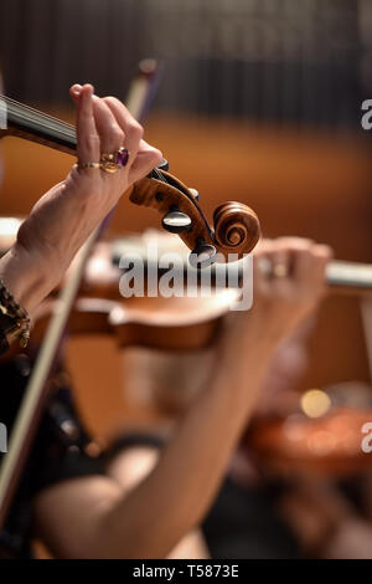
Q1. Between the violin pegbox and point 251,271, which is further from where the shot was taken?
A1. Point 251,271 is more distant.

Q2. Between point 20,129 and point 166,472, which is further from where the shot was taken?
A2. Point 166,472 is more distant.

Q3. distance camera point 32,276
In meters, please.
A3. Roughly 0.810m.

